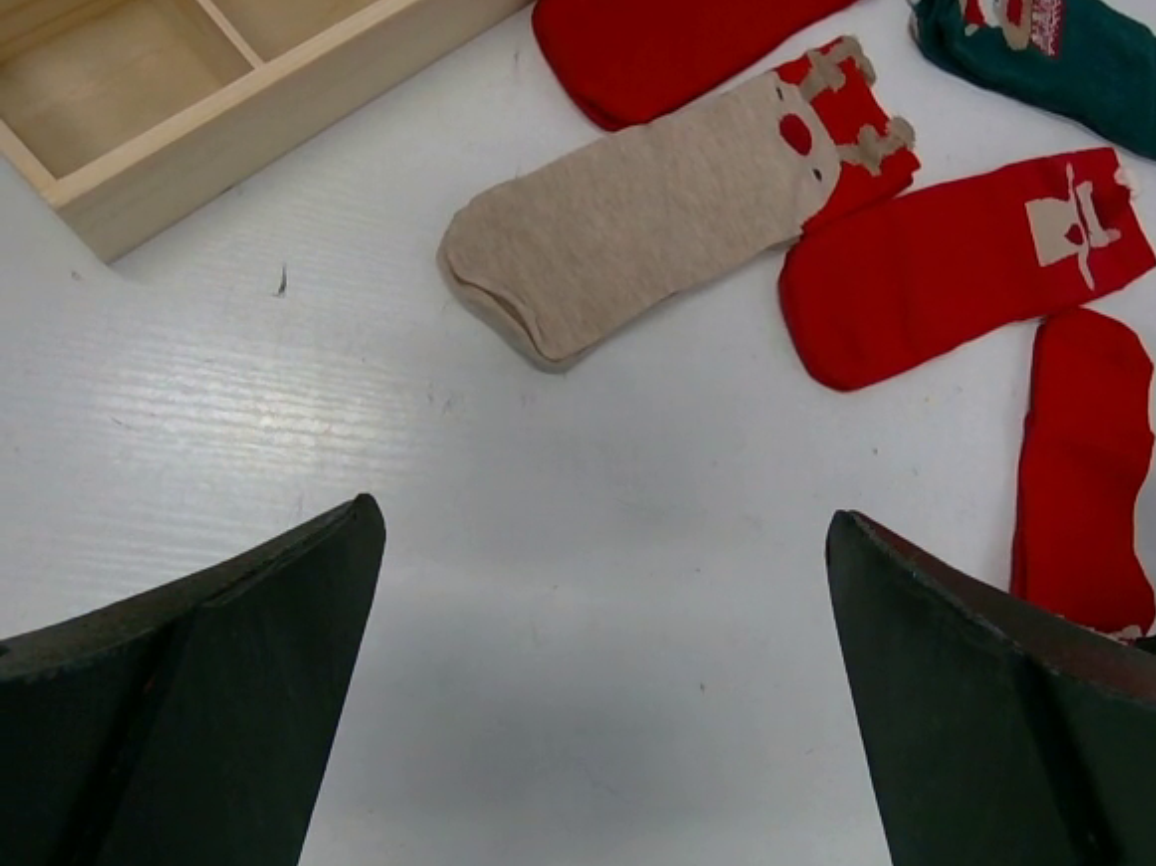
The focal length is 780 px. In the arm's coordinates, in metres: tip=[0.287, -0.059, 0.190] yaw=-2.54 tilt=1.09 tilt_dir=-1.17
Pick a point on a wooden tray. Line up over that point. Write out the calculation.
Wooden tray: at (166, 68)
Where the gripper would land: (467, 546)
Gap right in the image: about -0.125 m
Gap up in the image: about 0.180 m
Image right, in the arm's axes = (cos(yaw), sin(yaw)) = (cos(-2.54), sin(-2.54)) = (-0.824, -0.566)
Image up, in the arm's axes = (-sin(yaw), cos(yaw)) = (0.566, -0.824)
Move = gap right * image right + gap up * image up = -0.125 * (-0.824, -0.566) + 0.180 * (0.566, -0.824) = (0.205, -0.078) m
Target = tip + move = (0.287, -0.059) + (0.205, -0.078) = (0.492, -0.137) m
Length of the move = sqrt(0.205^2 + (-0.078)^2) = 0.219 m
Lined up to begin with (within 0.02 m)? 0.219 >= 0.02, so no
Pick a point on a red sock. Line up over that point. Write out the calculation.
Red sock: at (1089, 436)
Where the gripper would land: (467, 546)
Gap right in the image: about 0.330 m
Gap up in the image: about 0.064 m
Image right, in the arm's axes = (cos(yaw), sin(yaw)) = (cos(-2.54), sin(-2.54)) = (-0.824, -0.566)
Image up, in the arm's axes = (-sin(yaw), cos(yaw)) = (0.566, -0.824)
Move = gap right * image right + gap up * image up = 0.330 * (-0.824, -0.566) + 0.064 * (0.566, -0.824) = (-0.236, -0.240) m
Target = tip + move = (0.287, -0.059) + (-0.236, -0.240) = (0.051, -0.299) m
Length of the move = sqrt((-0.236)^2 + (-0.240)^2) = 0.337 m
Lined up to begin with (within 0.02 m)? 0.337 >= 0.02, so no
